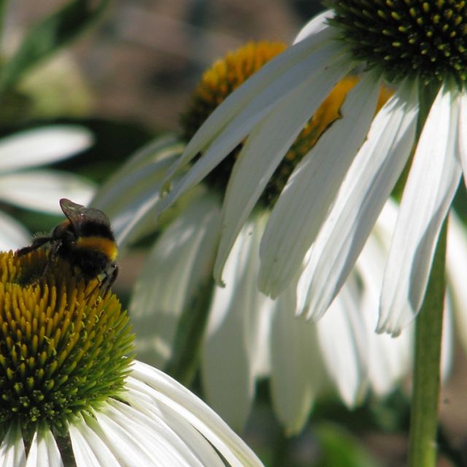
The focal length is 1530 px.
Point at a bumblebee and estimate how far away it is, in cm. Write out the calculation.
Position in the image: (82, 244)
Edge pixels: (55, 227), (119, 269)
Span in the image = √((119 - 55)² + (269 - 227)²) = 77 px
Actual span ≈ 1.2 cm
Depth = focal length × actual span / span in the image = 1530 × 1.2 / 77 = 23.8 cm
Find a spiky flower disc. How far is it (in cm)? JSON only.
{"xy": [28, 341], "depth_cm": 23.4}
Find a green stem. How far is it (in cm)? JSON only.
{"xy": [425, 389], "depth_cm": 24.2}
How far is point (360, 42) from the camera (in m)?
0.243
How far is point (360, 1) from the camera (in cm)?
24.4
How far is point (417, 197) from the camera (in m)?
0.221
